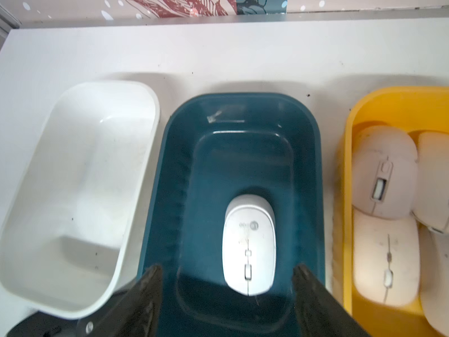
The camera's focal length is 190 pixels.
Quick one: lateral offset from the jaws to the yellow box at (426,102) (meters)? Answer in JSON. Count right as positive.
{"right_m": 0.193}
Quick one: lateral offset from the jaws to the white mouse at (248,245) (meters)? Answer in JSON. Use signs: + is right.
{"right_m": 0.021}
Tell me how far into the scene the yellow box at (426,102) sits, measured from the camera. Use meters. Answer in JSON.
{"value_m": 0.184}
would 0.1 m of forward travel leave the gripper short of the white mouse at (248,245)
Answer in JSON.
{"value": false}
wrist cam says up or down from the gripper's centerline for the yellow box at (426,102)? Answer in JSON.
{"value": "up"}
